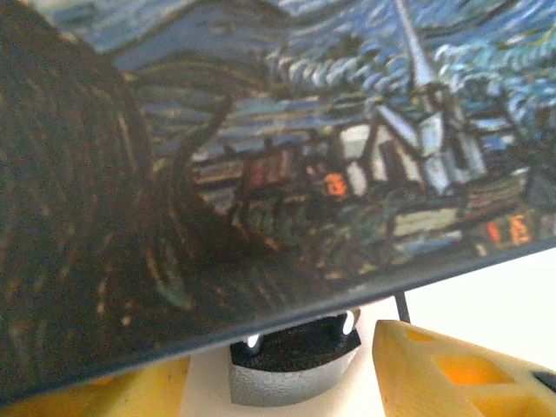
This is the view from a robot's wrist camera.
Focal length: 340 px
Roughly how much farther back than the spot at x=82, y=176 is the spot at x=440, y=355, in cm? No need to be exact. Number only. 4
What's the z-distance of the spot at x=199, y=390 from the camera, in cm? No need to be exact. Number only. 10
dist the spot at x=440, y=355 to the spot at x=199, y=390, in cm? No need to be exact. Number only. 7
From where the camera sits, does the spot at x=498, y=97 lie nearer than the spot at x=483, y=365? Yes.
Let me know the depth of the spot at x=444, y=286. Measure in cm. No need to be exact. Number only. 12
